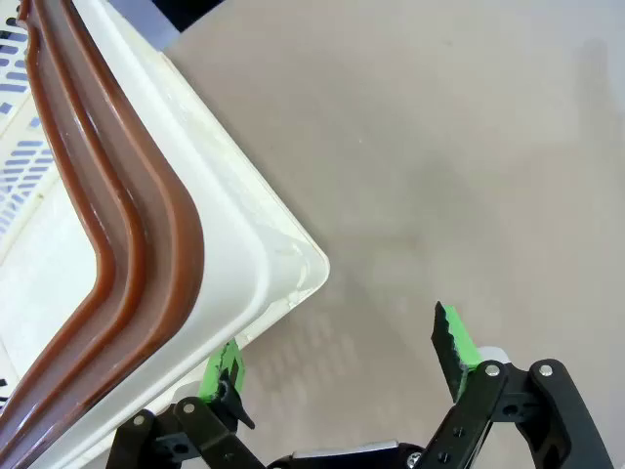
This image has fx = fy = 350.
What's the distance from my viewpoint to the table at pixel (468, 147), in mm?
238 mm
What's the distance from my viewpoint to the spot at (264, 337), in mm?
249 mm
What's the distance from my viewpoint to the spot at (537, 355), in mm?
218 mm
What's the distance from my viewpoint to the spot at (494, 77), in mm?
238 mm
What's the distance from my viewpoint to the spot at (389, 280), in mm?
240 mm
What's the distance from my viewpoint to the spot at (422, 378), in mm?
231 mm
